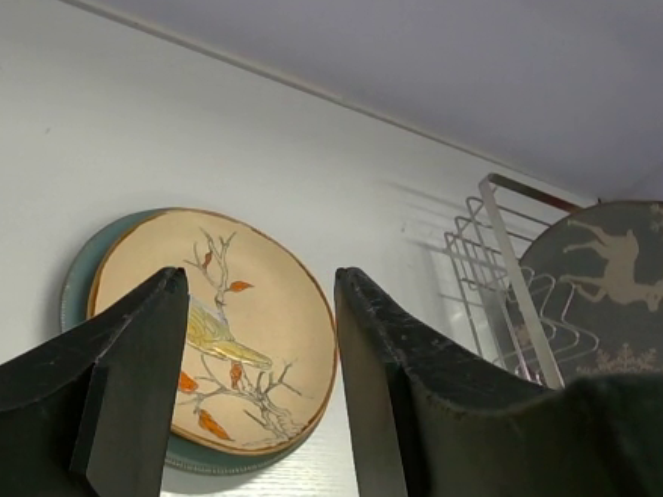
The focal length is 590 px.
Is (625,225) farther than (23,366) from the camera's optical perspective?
Yes

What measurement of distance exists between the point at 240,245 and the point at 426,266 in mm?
251

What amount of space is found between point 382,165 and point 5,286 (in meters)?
0.473

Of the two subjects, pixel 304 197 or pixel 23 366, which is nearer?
pixel 23 366

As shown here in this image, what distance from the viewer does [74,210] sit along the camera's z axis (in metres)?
0.447

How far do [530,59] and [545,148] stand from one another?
0.189 metres

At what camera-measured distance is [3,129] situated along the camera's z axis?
0.451 m

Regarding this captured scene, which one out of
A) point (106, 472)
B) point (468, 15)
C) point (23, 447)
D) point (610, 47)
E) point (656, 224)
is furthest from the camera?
point (610, 47)

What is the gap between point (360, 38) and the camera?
2.387 feet

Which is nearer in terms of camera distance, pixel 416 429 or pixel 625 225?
pixel 416 429

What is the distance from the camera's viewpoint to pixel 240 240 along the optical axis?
49.3 centimetres

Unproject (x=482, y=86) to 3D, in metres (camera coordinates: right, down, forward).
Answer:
(0.208, -0.224, 0.823)

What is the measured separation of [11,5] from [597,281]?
0.636m

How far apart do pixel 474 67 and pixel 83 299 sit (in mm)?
607

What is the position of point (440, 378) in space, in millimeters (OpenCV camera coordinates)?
(14, 17, 80)

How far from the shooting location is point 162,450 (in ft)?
0.392

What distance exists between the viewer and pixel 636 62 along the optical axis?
2.702 feet

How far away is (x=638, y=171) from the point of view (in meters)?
1.018

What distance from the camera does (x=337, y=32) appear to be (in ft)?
2.349

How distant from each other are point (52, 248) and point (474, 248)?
1.633 feet

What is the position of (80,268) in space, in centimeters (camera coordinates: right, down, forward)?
(-17.7, 1.4, 40.6)

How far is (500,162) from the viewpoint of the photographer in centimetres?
93.5

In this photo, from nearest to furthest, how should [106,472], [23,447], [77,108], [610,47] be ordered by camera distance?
[23,447] < [106,472] < [77,108] < [610,47]
